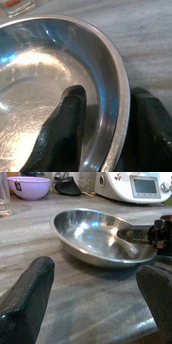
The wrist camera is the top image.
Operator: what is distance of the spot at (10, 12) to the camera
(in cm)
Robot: Its depth is about 28.2 centimetres.
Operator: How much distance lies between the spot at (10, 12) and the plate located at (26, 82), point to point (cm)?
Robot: It comes to 20.1 centimetres.
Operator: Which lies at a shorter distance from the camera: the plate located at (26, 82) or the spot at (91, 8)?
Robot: The plate located at (26, 82), I think.
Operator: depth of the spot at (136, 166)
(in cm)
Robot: Roughly 7.2 centimetres.
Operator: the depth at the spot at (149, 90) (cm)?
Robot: 9.3 centimetres.
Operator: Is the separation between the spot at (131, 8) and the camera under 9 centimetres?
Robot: No
